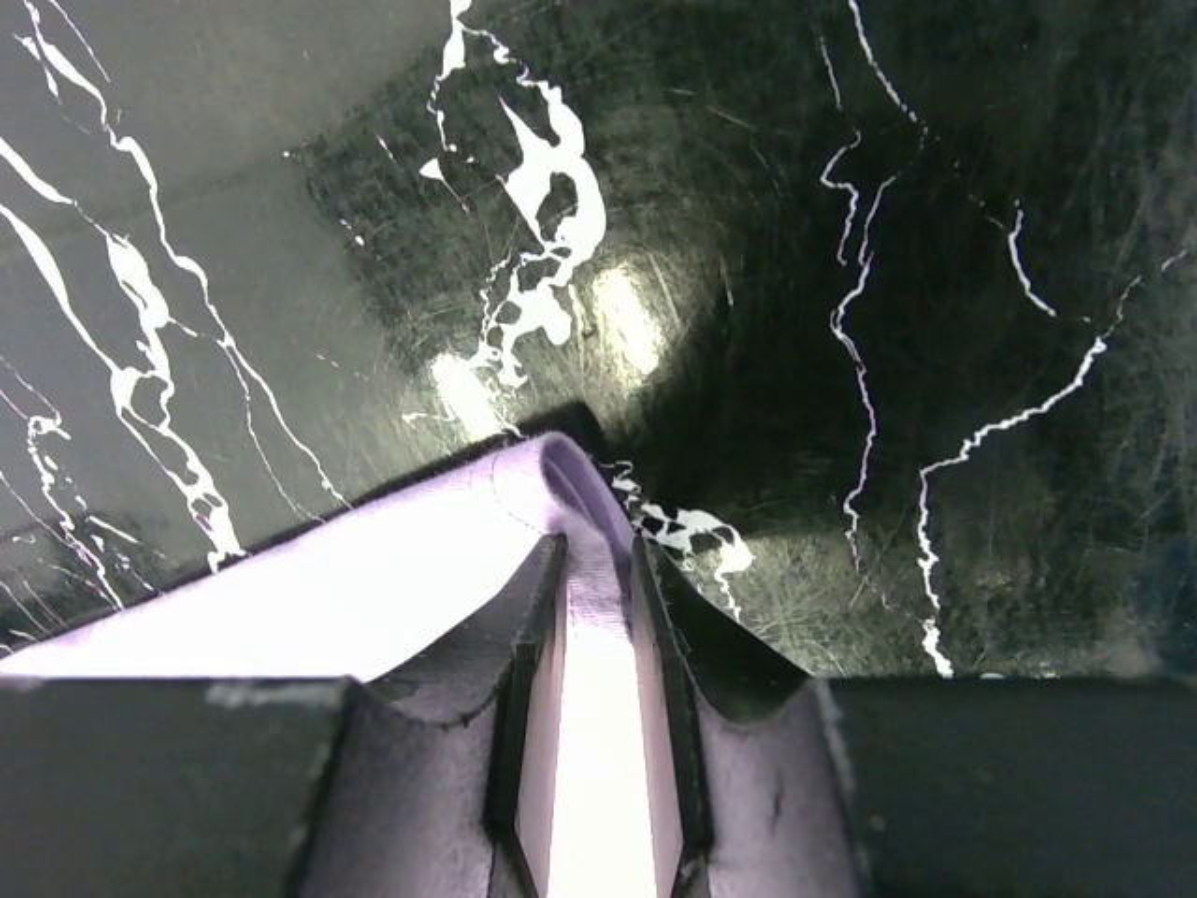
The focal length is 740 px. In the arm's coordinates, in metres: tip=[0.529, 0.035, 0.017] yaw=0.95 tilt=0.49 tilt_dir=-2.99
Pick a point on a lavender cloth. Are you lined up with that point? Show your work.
Lavender cloth: at (346, 599)
Going straight down, the gripper lands at: (597, 552)
Offset right in the image ≈ -0.068 m
Offset up in the image ≈ -0.032 m
Image right, in the arm's axes = (cos(yaw), sin(yaw)) = (cos(0.95), sin(0.95)) = (0.582, 0.813)
Image up, in the arm's axes = (-sin(yaw), cos(yaw)) = (-0.813, 0.582)
Move = offset right × image right + offset up × image up = -0.068 × (0.582, 0.813) + (-0.032) × (-0.813, 0.582) = (-0.014, -0.074) m
Target = tip + move = (0.529, 0.035) + (-0.014, -0.074) = (0.515, -0.039) m
Length of the move = √((-0.014)² + (-0.074)²) = 0.075 m
Lined up (within 0.02 m)? 0.075 ≥ 0.02, so no
